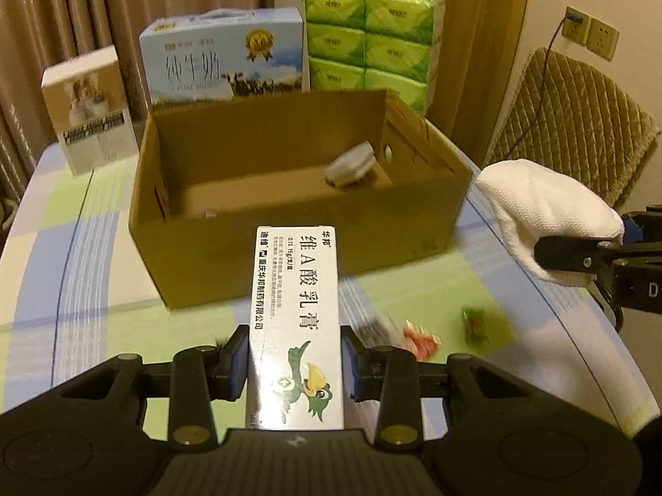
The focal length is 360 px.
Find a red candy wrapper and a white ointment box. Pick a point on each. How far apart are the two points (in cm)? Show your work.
Red candy wrapper: pixel (419, 339), depth ≈ 33.1 cm
White ointment box: pixel (295, 306), depth ≈ 14.8 cm
Gap in the image plane ≈ 14.1 cm
Depth gap = 33.1 − 14.8 = 18.3 cm
Total distance = √(gap in the image plane² + depth gap²) = √(14.1² + 18.3²) = 23.1 cm
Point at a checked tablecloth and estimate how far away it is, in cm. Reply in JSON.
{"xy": [67, 306], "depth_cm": 36.2}
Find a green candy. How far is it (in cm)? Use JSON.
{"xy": [474, 320], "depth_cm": 34.2}
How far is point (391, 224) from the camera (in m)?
0.346
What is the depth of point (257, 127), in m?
0.456
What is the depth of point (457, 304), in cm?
37.2
